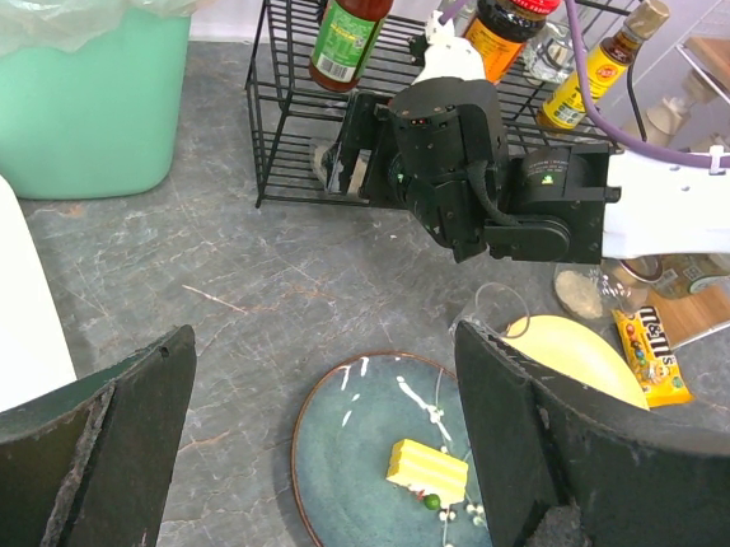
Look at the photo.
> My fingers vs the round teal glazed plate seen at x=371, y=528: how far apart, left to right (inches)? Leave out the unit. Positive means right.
1.5
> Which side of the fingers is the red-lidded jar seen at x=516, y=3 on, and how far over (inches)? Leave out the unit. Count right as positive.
6.4
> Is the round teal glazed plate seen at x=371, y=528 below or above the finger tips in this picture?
below
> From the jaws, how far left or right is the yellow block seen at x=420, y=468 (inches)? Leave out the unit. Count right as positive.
3.2
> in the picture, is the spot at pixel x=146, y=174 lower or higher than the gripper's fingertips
higher
